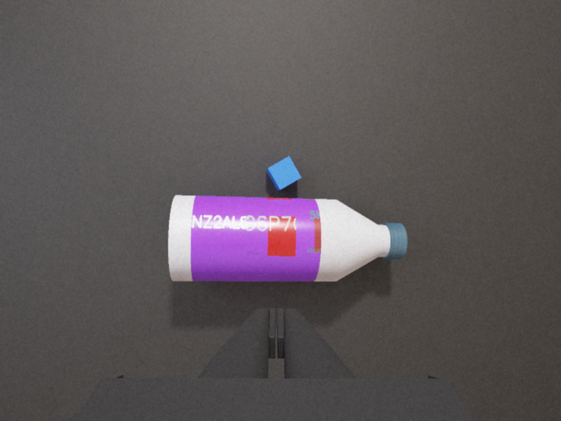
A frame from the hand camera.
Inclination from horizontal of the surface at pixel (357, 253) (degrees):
33
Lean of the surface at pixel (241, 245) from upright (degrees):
88
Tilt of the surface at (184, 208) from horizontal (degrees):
46
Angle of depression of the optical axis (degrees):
83
